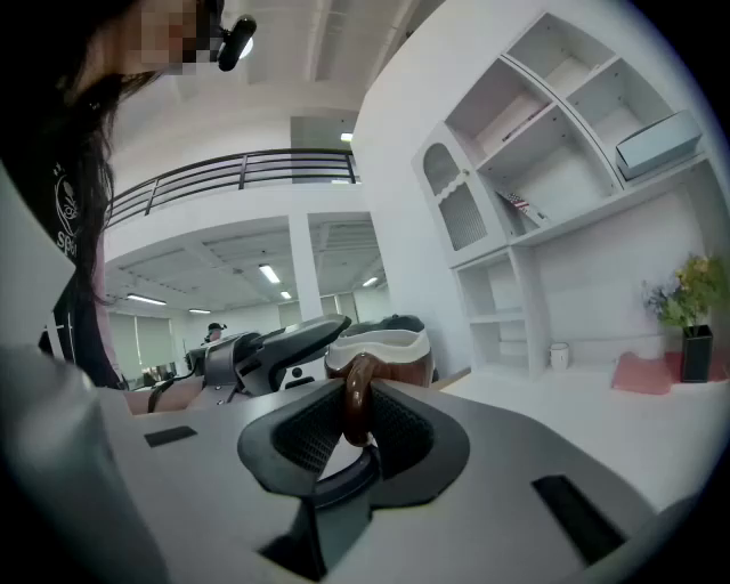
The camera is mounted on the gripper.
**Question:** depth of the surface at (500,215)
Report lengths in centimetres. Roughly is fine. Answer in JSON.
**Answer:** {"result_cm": 52}

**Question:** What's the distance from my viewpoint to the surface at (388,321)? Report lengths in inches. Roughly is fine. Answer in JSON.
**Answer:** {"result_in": 43}

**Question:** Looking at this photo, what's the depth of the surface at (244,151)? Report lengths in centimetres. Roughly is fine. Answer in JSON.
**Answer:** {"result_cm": 196}

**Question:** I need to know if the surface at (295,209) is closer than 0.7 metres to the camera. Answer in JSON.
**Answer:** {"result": false}

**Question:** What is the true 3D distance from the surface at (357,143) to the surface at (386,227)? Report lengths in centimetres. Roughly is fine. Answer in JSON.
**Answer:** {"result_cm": 152}

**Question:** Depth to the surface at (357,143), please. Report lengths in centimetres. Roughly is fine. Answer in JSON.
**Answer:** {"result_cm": 206}

